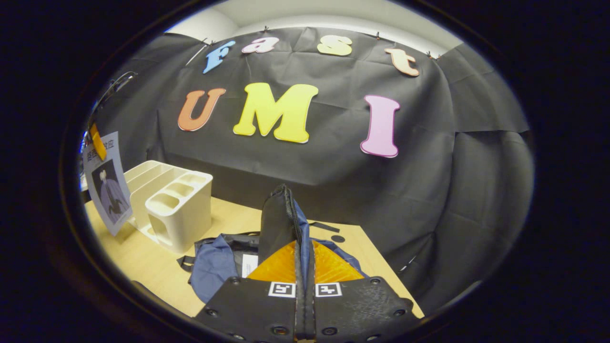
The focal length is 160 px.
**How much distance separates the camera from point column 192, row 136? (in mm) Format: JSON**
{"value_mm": 638}

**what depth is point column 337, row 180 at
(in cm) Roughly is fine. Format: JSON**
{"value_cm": 60}

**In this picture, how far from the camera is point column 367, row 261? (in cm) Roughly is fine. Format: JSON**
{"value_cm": 42}

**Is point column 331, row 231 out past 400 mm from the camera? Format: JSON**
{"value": true}

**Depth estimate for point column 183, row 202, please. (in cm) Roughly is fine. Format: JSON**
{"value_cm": 27}

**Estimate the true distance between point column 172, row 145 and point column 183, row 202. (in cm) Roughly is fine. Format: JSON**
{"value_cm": 67}

